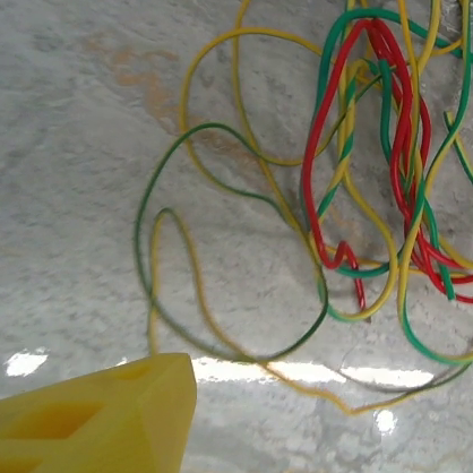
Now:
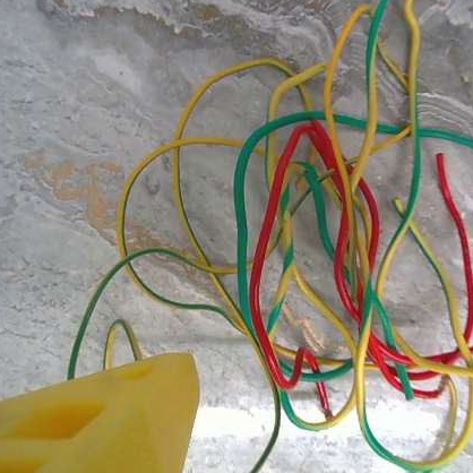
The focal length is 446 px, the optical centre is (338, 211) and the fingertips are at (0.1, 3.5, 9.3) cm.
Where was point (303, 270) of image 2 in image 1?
[350, 170]
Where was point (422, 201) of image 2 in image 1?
[465, 113]
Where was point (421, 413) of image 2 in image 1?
[454, 321]
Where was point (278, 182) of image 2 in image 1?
[335, 78]
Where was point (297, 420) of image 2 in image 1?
[337, 313]
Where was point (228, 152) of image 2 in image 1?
[281, 47]
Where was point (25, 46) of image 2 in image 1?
out of view
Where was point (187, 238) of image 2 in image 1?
[241, 130]
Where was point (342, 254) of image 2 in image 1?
[398, 153]
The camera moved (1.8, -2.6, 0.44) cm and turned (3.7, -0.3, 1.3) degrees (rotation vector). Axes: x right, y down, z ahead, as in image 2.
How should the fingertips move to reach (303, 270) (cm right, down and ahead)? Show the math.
Same point in image 1: (350, 170)
Lens distortion: small
Without the rotation = (350, 170) rotated by (-3.7, 0.3, -1.3) degrees = (352, 199)
Disparity in y = 199 - 270 = -71 px
Pixels from centre = 199 - 211 = -12 px
Depth = (focal length * move down - pixels from centre * move ahead) / disparity = (446 * (-2.6) - (-12) * 0.44) / (-71) = (-1159.6 - (-5.28)) / (-71) = -1154.32 / (-71) = 16.3 cm
Right of the camera = (x - centre x) * depth / focal length = (303 - 338) * 16.3 / 446 = -1.3 cm
Down from the camera = (y - centre y) * depth / focal length = (270 - 211) * 16.3 / 446 = 2.2 cm
From the fingertips = (right, down, depth) - fingertips = (-1.3, 2.2, 16.3) - (0.1, 3.5, 9.3) = (-1.4, -1.3, 7.0) cm
Between the fingers? no
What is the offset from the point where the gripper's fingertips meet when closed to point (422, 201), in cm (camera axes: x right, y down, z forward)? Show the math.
Same point in image 1: (465, 113)
Lens distortion: small
Without the rotation = (465, 113) rotated by (-3.7, 0.3, -1.3) degrees = (464, 140)
Disparity in y = 140 - 201 = -61 px
Pixels from centre = 140 - 211 = -71 px
Depth = (focal length * move down - pixels from centre * move ahead) / disparity = (446 * (-2.6) - (-71) * 0.44) / (-61) = (-1159.6 - (-31.24)) / (-61) = -1128.36 / (-61) = 18.5 cm
Right of the camera = (x - centre x) * depth / focal length = (422 - 338) * 18.5 / 446 = 3.5 cm
Down from the camera = (y - centre y) * depth / focal length = (201 - 211) * 18.5 / 446 = -0.4 cm
From the fingertips = (right, down, depth) - fingertips = (3.5, -0.4, 18.5) - (0.1, 3.5, 9.3) = (3.4, -3.9, 9.2) cm
Between the fingers? no
